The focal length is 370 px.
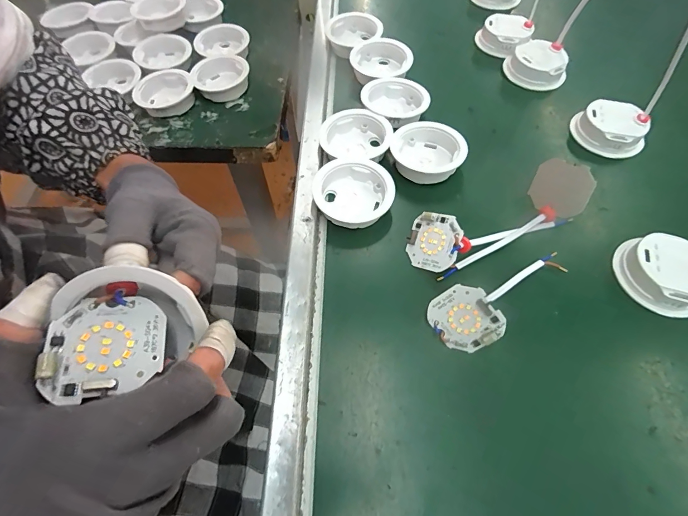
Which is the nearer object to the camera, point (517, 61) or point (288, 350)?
point (288, 350)

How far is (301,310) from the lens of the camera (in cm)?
28.7

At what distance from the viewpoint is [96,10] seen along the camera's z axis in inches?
21.42

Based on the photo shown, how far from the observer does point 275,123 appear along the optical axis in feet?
1.47

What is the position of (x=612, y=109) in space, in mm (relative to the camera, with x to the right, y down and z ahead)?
(282, -156, 391)

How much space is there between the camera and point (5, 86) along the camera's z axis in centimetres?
29.5

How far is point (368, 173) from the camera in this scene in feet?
1.17

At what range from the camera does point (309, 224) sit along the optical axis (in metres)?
0.33

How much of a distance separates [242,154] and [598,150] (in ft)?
1.27

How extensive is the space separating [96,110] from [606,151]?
18.80 inches

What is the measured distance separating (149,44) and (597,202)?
1.72 m

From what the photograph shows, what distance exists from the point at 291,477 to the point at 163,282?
0.15 metres

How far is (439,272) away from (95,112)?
0.995 ft

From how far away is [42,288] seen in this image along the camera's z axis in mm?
164

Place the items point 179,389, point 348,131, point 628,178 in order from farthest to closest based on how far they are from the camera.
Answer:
point 628,178, point 348,131, point 179,389

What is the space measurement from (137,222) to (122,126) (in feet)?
0.41

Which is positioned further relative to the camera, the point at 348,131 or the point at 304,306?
the point at 348,131

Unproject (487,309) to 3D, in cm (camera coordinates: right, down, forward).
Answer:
(10.0, 3.6, 26.2)

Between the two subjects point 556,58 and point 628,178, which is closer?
point 556,58

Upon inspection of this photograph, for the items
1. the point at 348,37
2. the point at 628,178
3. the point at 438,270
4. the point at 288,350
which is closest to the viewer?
the point at 288,350

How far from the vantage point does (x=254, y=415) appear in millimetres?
434

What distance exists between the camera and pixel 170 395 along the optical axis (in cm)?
14.6

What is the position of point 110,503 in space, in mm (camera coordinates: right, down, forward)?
(-85, 90, 136)
